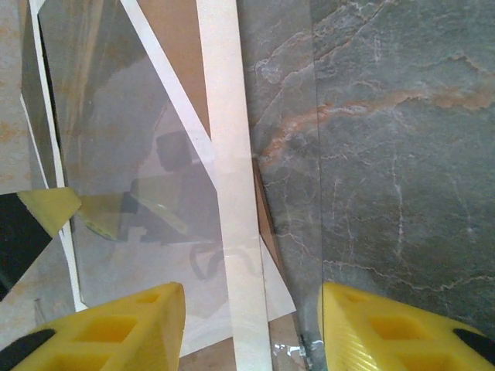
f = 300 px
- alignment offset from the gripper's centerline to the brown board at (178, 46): left by 3.7cm, up by 6.8cm
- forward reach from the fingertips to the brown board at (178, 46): 9.6cm
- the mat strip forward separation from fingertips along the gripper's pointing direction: 5.2cm
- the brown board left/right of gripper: left
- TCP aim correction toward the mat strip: left by 0.9cm, up by 0.9cm
